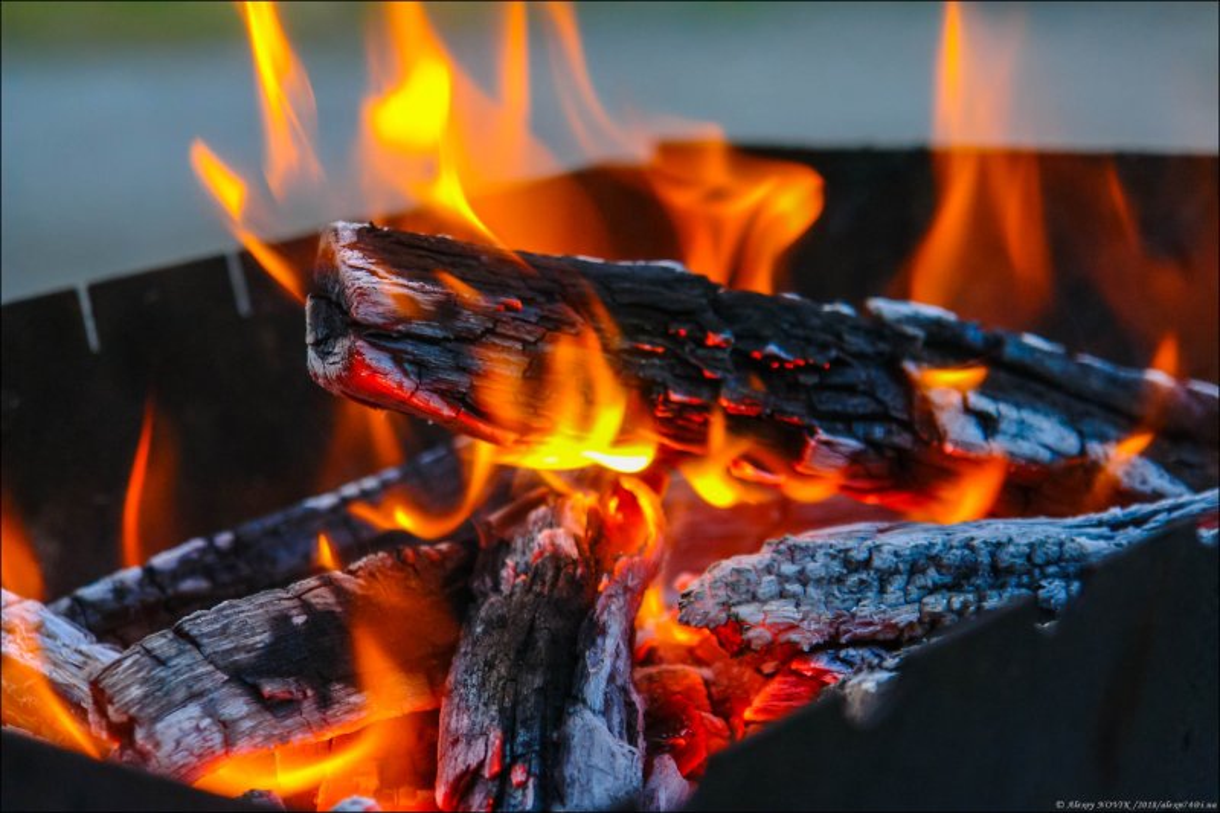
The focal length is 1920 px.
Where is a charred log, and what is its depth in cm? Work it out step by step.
Position in the image: (252, 554)
Opposite edges: (75, 621), (459, 472)
Apparent size = √((459 − 75)² + (621 − 472)²) = 412 px
True size ≈ 15.0 cm
Distance from the camera = focal length × true size / apparent size = 1920 × 15.0 / 412 = 69.9 cm
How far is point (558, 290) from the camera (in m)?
0.598
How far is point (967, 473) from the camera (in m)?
0.634
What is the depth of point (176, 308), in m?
0.808
